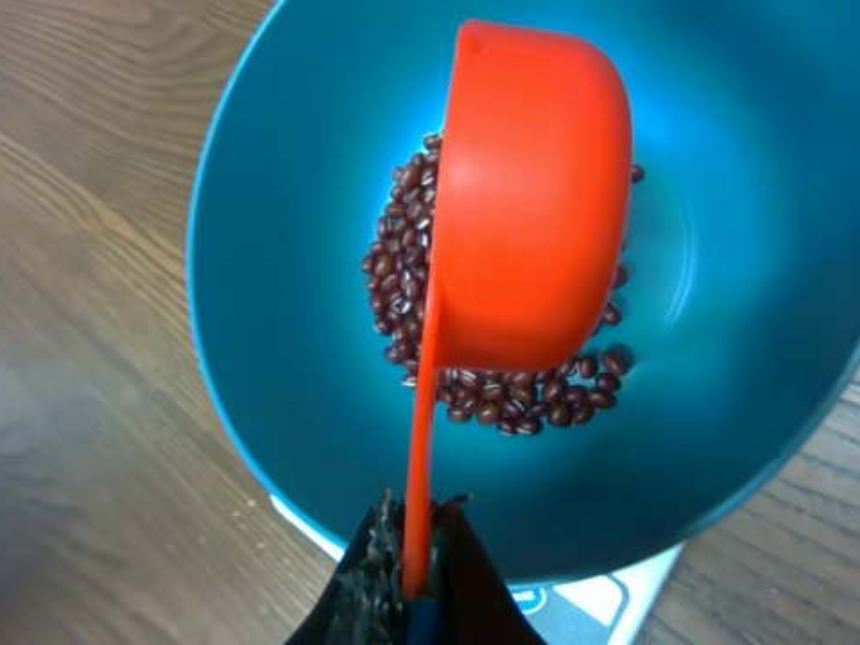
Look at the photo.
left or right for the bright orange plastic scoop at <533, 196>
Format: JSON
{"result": "right"}
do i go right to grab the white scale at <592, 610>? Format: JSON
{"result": true}
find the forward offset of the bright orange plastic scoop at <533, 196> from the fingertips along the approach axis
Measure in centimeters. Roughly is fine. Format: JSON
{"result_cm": 2}
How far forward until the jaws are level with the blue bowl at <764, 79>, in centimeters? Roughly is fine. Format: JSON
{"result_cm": 7}
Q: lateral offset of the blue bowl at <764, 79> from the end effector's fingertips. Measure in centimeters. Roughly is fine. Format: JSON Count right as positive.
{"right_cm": 8}
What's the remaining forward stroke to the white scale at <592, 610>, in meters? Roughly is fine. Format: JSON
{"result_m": 0.06}
